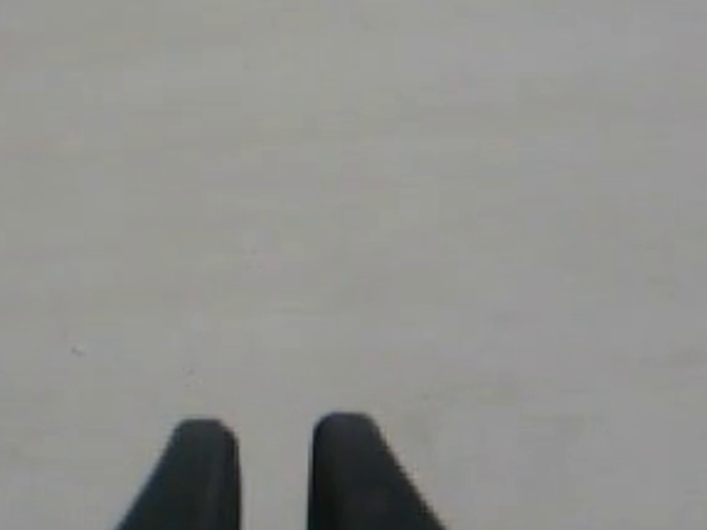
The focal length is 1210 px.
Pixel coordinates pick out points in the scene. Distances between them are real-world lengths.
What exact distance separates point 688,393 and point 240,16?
28.5 centimetres

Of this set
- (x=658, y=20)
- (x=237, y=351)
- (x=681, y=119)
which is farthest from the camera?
(x=658, y=20)

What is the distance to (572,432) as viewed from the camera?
0.35 m

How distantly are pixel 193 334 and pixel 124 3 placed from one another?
9.29 inches

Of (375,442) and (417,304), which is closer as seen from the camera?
(375,442)

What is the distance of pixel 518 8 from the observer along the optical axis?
1.733 feet

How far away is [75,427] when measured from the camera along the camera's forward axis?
1.211 feet

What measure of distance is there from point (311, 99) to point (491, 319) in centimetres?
14.7

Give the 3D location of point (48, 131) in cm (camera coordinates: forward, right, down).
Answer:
(49.2, -12.6, -5.5)

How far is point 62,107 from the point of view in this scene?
1.658ft

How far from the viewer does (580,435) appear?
35.0 cm

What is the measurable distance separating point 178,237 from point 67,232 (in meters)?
0.04

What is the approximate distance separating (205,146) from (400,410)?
0.16 meters

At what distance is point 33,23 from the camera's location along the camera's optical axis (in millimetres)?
565

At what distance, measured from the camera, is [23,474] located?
0.36 metres

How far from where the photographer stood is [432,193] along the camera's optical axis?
0.44 meters

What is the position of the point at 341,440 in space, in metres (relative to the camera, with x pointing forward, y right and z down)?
(0.113, -0.001, 0.016)

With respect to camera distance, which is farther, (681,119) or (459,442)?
(681,119)

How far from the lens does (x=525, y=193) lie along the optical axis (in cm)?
43.3

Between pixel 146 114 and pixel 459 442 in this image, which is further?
pixel 146 114

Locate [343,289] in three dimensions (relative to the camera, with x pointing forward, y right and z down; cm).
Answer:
(40.4, -0.3, 0.8)

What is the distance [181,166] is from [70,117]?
0.220 feet

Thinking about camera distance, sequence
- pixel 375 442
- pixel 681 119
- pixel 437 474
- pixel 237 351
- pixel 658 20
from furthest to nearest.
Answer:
pixel 658 20 > pixel 681 119 > pixel 237 351 > pixel 437 474 > pixel 375 442
